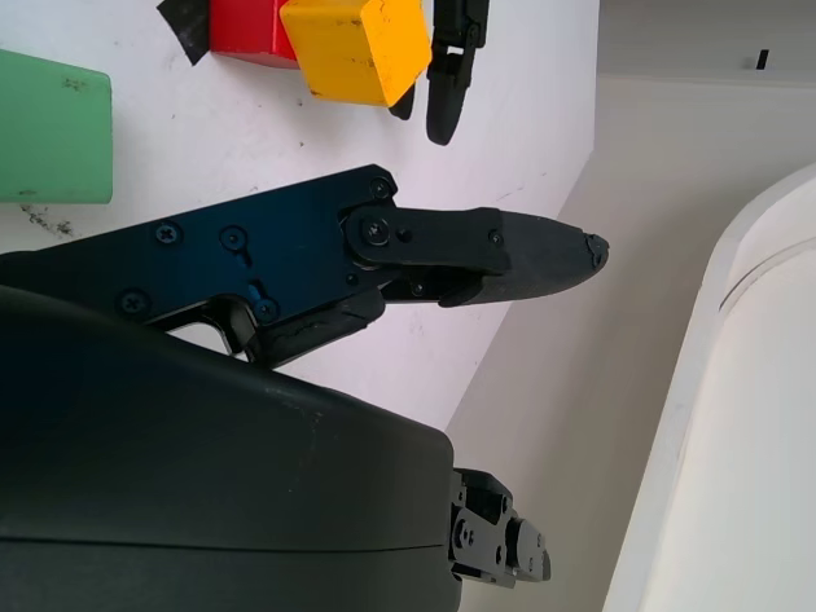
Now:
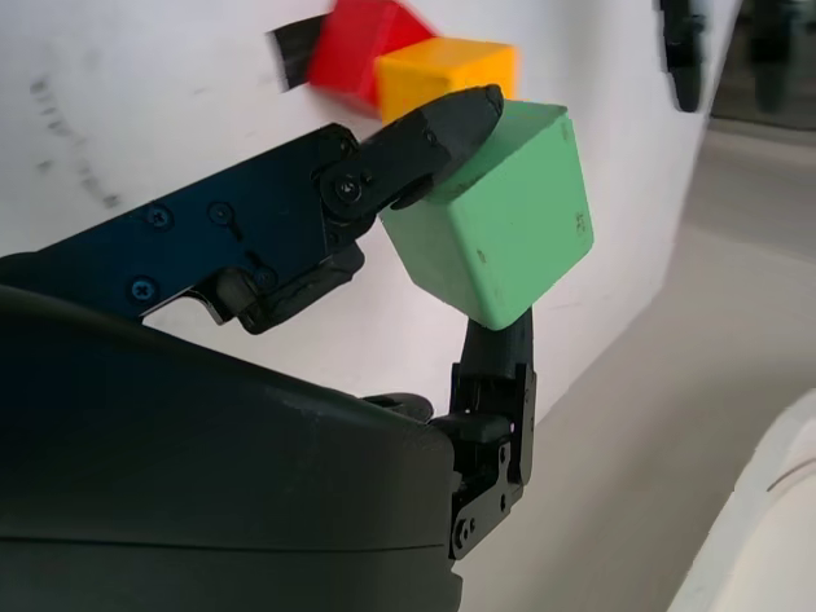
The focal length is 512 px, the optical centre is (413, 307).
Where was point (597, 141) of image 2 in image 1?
[503, 21]
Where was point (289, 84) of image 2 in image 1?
[191, 58]
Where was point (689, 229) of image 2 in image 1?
[602, 80]
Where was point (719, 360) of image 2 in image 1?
[657, 201]
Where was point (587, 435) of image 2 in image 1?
[555, 304]
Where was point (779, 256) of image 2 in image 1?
[692, 85]
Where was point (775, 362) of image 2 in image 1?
[706, 190]
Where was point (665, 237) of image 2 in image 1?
[585, 98]
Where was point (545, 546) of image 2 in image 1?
[542, 412]
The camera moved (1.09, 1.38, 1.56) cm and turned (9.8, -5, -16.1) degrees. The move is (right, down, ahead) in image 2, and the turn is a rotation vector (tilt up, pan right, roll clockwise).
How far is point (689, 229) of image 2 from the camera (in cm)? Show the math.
In image 1: (602, 80)
Lens distortion: small
Corrected for the turn = (602, 80) rotated by (-9.8, 5, 16.1) degrees = (687, 236)
Disparity in y = 236 - 229 = 7 px, too small to triangulate
Depth ≈ 157.1 cm
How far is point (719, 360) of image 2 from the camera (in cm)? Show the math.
In image 1: (657, 201)
Lens distortion: small
Corrected for the turn = (657, 201) rotated by (-9.8, 5, 16.1) degrees = (720, 367)
Disparity in y = 367 - 360 = 7 px, too small to triangulate
Depth ≈ 121.0 cm
